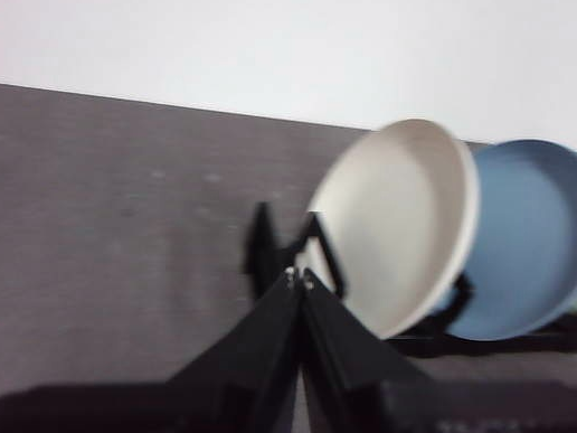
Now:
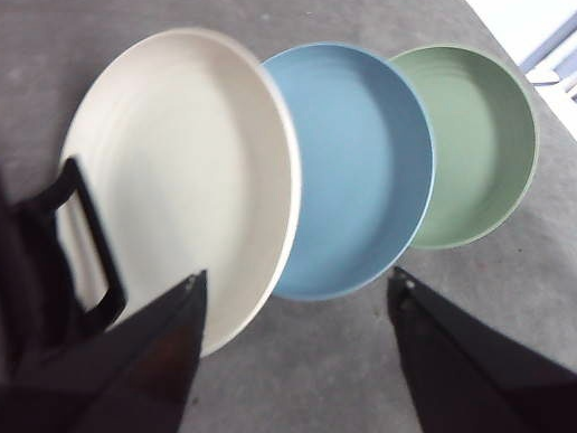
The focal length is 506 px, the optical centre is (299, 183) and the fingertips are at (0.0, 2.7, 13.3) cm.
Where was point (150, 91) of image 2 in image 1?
[371, 170]
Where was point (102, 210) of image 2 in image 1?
[335, 243]
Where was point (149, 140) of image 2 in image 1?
[368, 204]
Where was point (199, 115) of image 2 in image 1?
[406, 179]
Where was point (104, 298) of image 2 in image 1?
[336, 290]
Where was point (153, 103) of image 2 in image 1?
[373, 178]
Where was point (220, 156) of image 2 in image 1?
[421, 202]
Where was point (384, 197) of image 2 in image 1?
[562, 263]
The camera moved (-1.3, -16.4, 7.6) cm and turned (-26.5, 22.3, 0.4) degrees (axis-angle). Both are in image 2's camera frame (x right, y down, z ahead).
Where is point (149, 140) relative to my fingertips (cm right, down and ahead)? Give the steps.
In image 1: (368, 204)
Lens distortion: small
Corrected for the turn = (368, 204) rotated by (26.5, -22.3, -0.4) degrees = (160, -49)
Shift in y = -49 - 140 = -189 px
Pixels from centre = -49 - 183 = -232 px
Depth = (focal length * move down - pixels from centre * move ahead) / shift = (506 * (-16.4) - (-232) * 7.6) / (-189) = (-8298.4 - (-1763.2)) / (-189) = -6535.2 / (-189) = 34.6 cm
Right of the camera = (x - centre x) * depth / focal length = (149 - 299) * 34.6 / 506 = -10.3 cm
Down from the camera = (y - centre y) * depth / focal length = (140 - 183) * 34.6 / 506 = -2.9 cm
Offset = (right, down, depth) - fingertips = (-10.3, -2.9, 34.6) - (0.0, 2.7, 13.3) = (-10.3, -5.6, 21.3) cm
Would closing now pinch that exact spot? no
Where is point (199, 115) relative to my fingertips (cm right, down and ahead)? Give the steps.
In image 1: (406, 179)
Lens distortion: small
Corrected for the turn = (406, 179) rotated by (26.5, -22.3, -0.4) degrees = (203, -77)
Shift in y = -77 - 115 = -192 px
Pixels from centre = -77 - 183 = -260 px
Depth = (focal length * move down - pixels from centre * move ahead) / shift = (506 * (-16.4) - (-260) * 7.6) / (-192) = (-8298.4 - (-1976)) / (-192) = -6322.4 / (-192) = 32.9 cm
Right of the camera = (x - centre x) * depth / focal length = (199 - 299) * 32.9 / 506 = -6.5 cm
Down from the camera = (y - centre y) * depth / focal length = (115 - 183) * 32.9 / 506 = -4.4 cm
Offset = (right, down, depth) - fingertips = (-6.5, -4.4, 32.9) - (0.0, 2.7, 13.3) = (-6.5, -7.1, 19.6) cm
Would closing now pinch that exact spot? no
